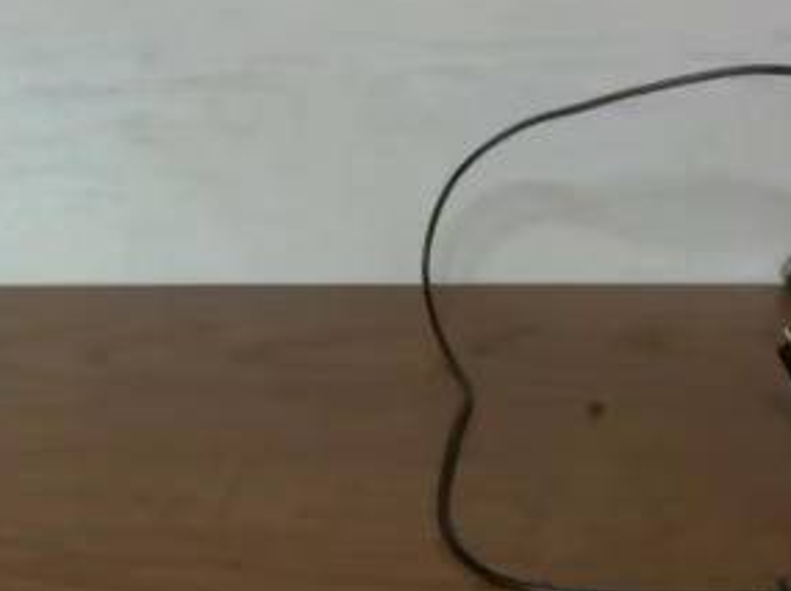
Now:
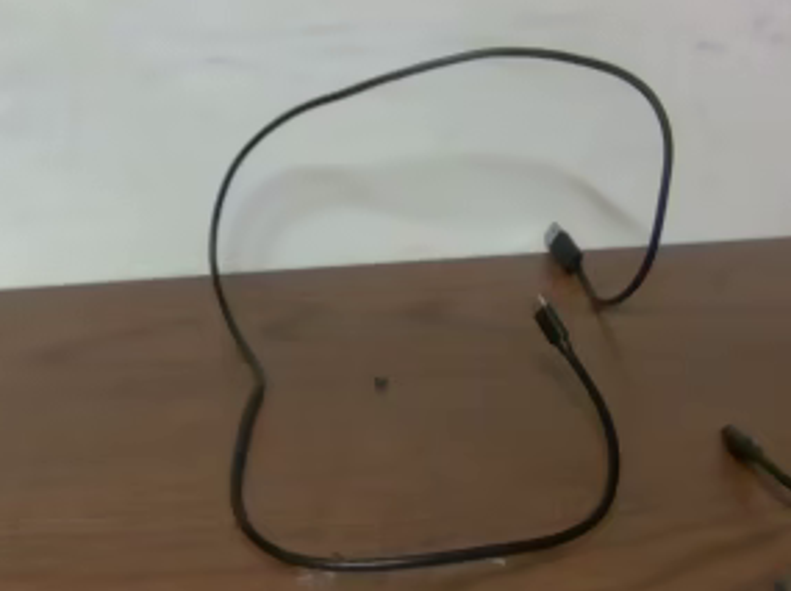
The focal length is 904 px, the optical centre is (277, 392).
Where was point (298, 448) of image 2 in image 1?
[507, 468]
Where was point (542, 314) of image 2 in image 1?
[787, 350]
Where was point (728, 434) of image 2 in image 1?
out of view
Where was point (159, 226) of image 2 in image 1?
[373, 233]
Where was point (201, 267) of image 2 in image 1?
[412, 276]
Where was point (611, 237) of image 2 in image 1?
out of view
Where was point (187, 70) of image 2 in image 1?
[416, 78]
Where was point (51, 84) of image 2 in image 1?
[280, 88]
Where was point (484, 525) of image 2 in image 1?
[709, 570]
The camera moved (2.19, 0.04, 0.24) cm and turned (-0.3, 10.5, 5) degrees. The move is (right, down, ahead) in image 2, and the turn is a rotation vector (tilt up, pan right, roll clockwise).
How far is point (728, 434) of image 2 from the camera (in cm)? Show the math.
In image 1: out of view, so can't triangulate
Estimated depth ~ 40.8 cm
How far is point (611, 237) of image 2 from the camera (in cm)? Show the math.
In image 1: out of view, so can't triangulate
Estimated depth ~ 61.0 cm
